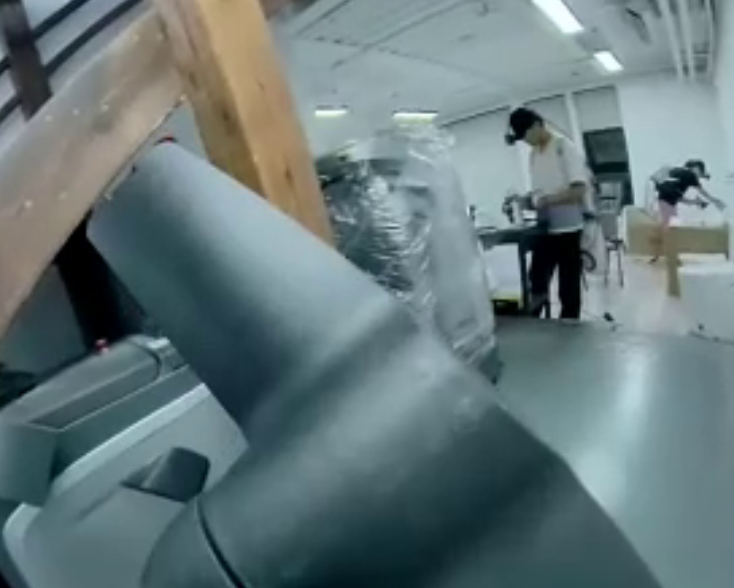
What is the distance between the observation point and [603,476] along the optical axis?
1158 millimetres

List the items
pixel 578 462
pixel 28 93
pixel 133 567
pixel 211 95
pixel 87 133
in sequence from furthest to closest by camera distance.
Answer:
pixel 28 93 > pixel 578 462 > pixel 211 95 > pixel 87 133 > pixel 133 567

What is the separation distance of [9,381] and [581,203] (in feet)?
10.664

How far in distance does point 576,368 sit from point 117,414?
6.487ft

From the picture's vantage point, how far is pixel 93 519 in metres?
0.468

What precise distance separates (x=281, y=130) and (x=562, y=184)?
255.7cm

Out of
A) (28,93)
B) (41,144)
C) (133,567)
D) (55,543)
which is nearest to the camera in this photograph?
(55,543)

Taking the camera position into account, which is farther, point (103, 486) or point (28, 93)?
point (28, 93)

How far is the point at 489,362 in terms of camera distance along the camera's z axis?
179.2 centimetres

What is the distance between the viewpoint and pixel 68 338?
1.313 m

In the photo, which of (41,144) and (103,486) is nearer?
(103,486)

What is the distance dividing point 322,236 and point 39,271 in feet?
1.866

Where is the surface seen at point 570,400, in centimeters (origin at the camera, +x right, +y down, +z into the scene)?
(84.2, 37.7, 164.2)

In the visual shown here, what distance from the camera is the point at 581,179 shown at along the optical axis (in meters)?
2.842

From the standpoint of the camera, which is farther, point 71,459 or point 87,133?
point 87,133

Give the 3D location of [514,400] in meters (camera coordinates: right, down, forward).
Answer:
(0.619, 0.403, 1.688)

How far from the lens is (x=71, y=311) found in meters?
1.342

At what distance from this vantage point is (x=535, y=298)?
2.969 m

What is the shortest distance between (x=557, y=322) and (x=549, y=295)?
1.595 feet

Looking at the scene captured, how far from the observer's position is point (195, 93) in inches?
33.05

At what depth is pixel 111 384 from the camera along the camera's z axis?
1.772 feet

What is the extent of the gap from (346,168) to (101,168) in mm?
766

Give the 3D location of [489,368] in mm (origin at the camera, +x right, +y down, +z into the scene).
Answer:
(531, 294, 1791)
